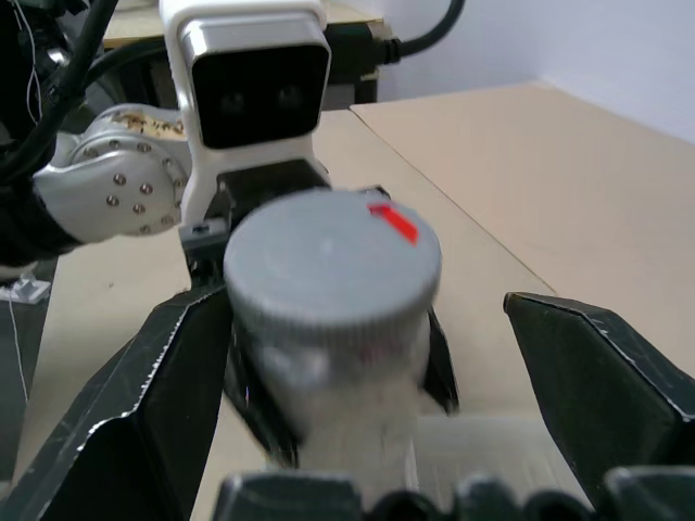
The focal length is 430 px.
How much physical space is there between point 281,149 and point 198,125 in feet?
0.104

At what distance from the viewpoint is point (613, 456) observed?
2.66 inches

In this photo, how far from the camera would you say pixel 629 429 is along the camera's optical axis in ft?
0.211

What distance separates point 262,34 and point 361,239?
0.066 m

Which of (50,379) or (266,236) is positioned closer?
(266,236)

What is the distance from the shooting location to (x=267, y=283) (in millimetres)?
85

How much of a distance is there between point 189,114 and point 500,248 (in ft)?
1.147

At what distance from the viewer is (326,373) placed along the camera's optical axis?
0.086m

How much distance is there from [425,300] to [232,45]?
8.4 centimetres

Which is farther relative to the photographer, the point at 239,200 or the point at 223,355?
the point at 239,200

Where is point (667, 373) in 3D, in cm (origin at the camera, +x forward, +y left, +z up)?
(6.3, -4.8, -1.7)

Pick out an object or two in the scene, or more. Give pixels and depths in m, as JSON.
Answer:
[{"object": "lid", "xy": [331, 266], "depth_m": 0.089}]

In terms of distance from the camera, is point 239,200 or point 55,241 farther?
point 55,241

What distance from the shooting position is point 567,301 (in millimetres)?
87

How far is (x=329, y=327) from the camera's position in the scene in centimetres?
7.9

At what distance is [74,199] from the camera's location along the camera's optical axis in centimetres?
20.5

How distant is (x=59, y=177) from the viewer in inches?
7.88

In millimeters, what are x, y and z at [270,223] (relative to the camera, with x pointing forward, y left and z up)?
(104, 17, 8)
